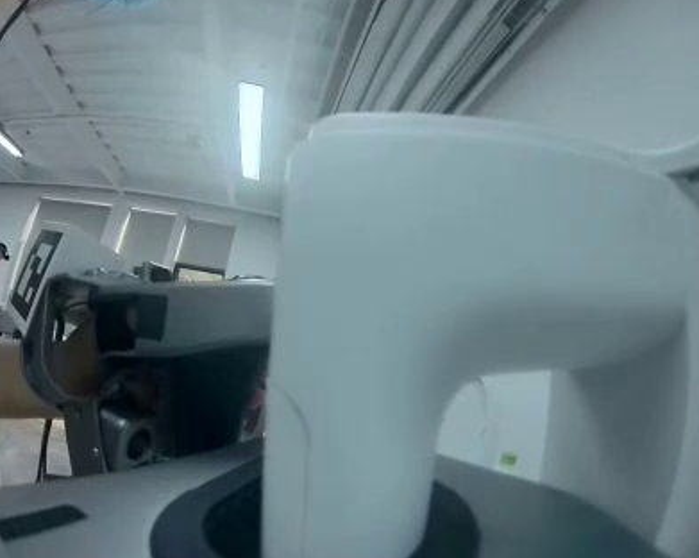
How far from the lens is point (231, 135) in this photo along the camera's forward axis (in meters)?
2.238

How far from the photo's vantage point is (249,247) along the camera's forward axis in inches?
132.59

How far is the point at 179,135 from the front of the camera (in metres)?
2.200

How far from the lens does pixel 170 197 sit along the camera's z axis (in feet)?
10.447

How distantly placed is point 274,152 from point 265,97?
64.1 centimetres

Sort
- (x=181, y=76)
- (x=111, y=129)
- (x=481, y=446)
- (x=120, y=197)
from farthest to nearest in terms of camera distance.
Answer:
(x=120, y=197), (x=111, y=129), (x=181, y=76), (x=481, y=446)

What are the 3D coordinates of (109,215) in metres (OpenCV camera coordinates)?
(-3.184, -0.915, 2.871)

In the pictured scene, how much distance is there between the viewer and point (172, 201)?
3219mm

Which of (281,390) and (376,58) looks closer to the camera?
(281,390)

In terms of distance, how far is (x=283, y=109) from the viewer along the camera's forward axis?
1.984 metres

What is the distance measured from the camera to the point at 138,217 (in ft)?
10.124

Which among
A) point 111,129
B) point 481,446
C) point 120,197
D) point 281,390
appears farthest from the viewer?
point 120,197

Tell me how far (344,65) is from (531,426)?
199.8 cm

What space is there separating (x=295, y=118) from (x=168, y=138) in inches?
52.79

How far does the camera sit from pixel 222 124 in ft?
6.919

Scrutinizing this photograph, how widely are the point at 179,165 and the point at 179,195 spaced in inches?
20.69

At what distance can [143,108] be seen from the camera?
1.843 metres

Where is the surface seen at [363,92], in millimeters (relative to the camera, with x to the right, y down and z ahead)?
(99, -1226, 1602)

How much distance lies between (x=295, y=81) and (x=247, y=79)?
36.4 cm

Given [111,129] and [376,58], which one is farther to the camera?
[111,129]

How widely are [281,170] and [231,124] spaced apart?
72.5 cm

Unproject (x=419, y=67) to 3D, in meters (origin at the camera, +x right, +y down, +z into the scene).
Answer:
(0.393, -1.192, 1.303)

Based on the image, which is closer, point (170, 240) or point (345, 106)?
point (345, 106)
